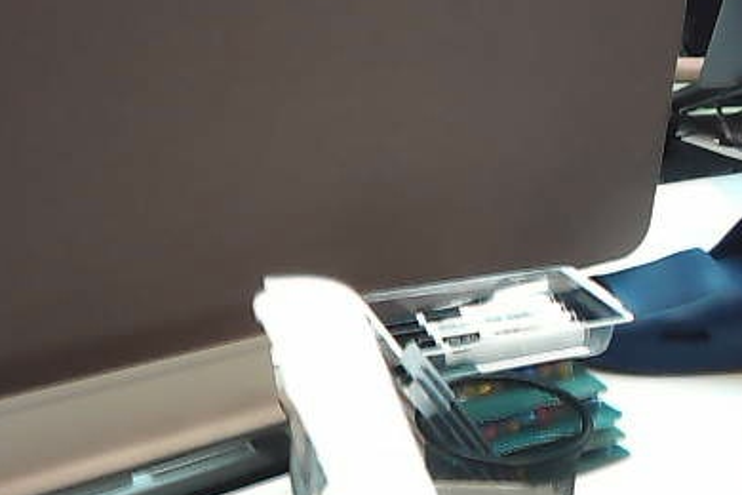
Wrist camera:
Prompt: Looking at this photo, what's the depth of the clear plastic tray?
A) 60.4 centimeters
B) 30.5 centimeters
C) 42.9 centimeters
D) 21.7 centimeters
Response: A

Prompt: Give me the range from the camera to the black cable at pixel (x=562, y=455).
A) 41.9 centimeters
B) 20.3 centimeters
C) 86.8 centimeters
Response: A

